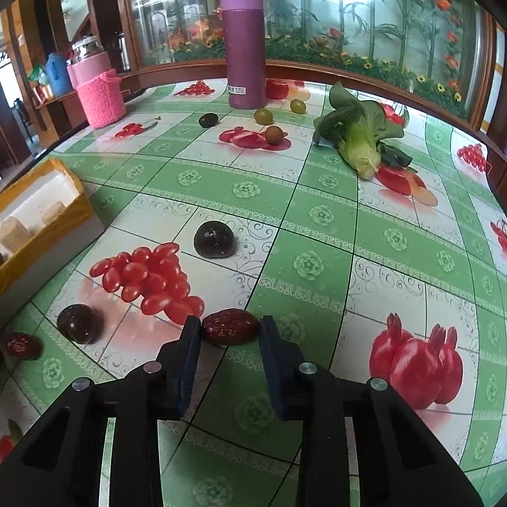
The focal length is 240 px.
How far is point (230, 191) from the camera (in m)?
0.20
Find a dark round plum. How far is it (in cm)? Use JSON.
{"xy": [208, 120], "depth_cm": 27.9}
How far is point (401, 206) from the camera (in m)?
0.18
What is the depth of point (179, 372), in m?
0.08
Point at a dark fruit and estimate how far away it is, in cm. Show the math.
Pixel: (214, 241)
Edges: (194, 239), (234, 239)
Apparent size = 234 - 194 = 40 px
Real size ~ 2.6 cm
Depth = focal length * real size / apparent size = 240 * 2.6 / 40 = 15.6 cm
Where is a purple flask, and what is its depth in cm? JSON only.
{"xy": [247, 92], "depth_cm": 30.2}
